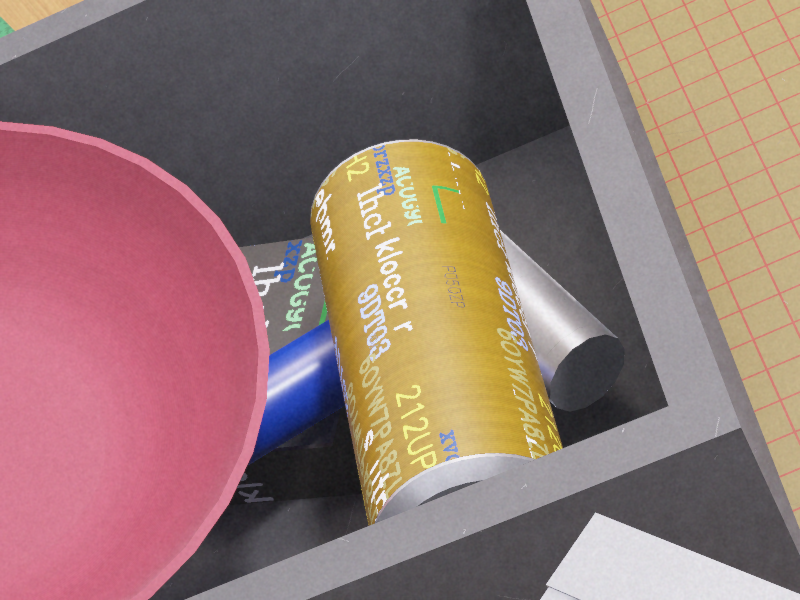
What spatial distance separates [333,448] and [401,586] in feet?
0.507

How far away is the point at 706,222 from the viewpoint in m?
0.712

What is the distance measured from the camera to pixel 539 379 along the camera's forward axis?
1.919 feet

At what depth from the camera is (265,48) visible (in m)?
0.716

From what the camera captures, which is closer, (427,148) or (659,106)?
(427,148)

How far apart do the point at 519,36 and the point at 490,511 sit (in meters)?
0.255

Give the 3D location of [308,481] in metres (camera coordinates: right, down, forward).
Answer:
(-0.028, 0.056, 0.689)

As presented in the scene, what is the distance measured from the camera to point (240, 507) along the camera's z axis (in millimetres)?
707

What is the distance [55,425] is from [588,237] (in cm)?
18.6

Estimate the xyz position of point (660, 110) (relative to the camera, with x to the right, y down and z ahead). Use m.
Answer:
(0.088, -0.064, 0.753)

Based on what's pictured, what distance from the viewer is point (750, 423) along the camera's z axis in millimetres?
579

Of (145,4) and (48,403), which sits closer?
(48,403)

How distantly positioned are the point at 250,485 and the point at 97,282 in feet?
0.272

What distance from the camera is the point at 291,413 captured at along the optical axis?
0.656m

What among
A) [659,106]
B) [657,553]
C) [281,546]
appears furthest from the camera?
[659,106]

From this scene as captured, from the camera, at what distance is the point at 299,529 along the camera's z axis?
69.1 cm

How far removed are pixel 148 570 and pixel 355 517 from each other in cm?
10.6

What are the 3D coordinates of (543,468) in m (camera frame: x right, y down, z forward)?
(0.033, 0.039, 0.516)

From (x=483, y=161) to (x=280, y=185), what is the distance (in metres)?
0.070

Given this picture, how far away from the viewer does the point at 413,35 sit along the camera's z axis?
2.370 feet

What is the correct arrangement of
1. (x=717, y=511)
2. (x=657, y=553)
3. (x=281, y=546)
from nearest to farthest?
(x=657, y=553)
(x=717, y=511)
(x=281, y=546)

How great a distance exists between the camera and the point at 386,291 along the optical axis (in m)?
0.595

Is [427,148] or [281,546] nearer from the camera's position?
[427,148]
